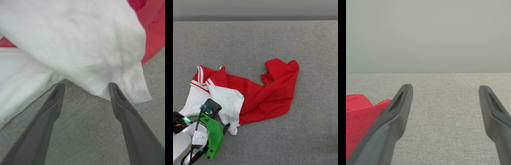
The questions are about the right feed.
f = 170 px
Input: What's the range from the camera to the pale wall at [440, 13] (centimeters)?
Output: 54.6
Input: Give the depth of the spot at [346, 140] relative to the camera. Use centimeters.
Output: 21.9
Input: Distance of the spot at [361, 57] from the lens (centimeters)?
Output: 72.2
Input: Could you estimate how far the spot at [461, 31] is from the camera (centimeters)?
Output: 56.3
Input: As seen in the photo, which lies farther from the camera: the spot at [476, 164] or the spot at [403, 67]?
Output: spot at [403, 67]
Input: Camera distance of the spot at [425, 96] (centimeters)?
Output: 34.9
